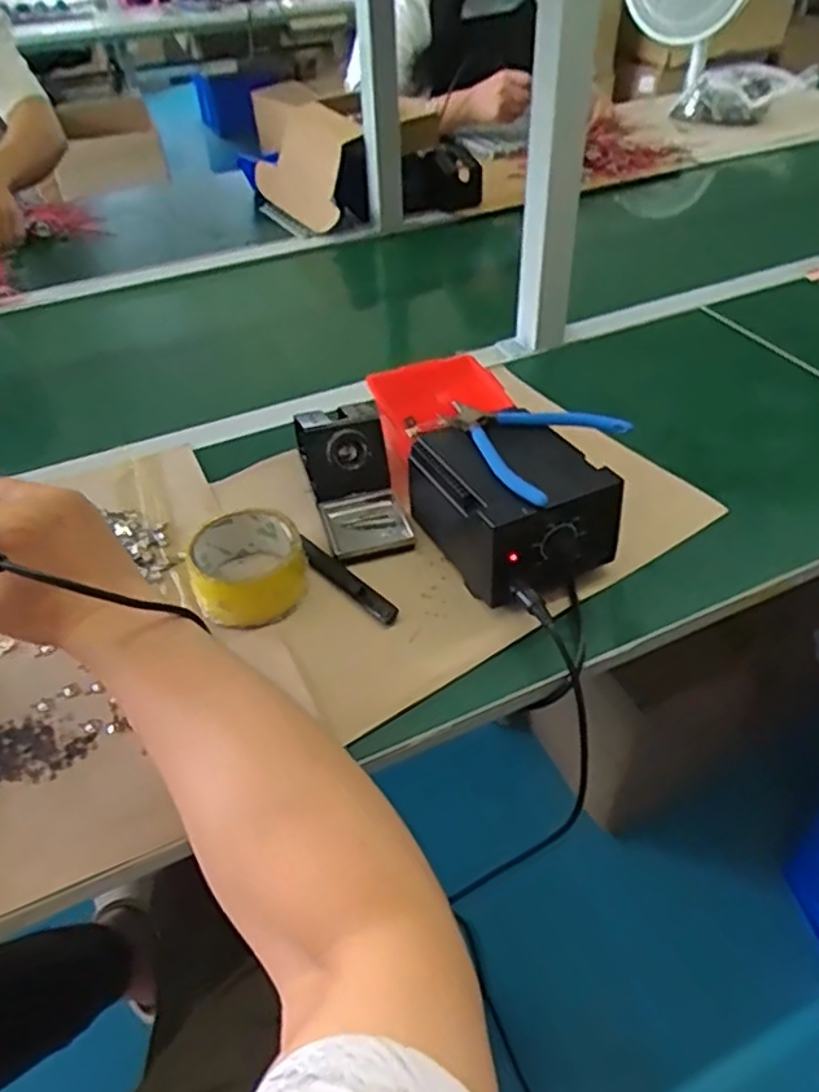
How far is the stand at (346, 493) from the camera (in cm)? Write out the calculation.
Opposite edges: (331, 411), (376, 558)
Real size ≈ 13.6 cm
Size in pixels = √((376 − 331)² + (558 − 411)²) = 154 px
Focal length ≈ 760 px
Depth = focal length × real size / size in pixels = 760 × 13.6 / 154 = 67.1 cm
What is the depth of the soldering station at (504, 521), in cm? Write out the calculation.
Opposite edges: (409, 504), (622, 504)
Real size ≈ 17.1 cm
Size in pixels = 622 − 409 = 213 px
Depth = focal length × real size / size in pixels = 760 × 17.1 / 213 = 61.0 cm
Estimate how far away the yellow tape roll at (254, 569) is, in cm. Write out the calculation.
Opposite edges: (186, 566), (307, 566)
Real size ≈ 9.6 cm
Size in pixels = 307 − 186 = 121 px
Depth = focal length × real size / size in pixels = 760 × 9.6 / 121 = 60.3 cm
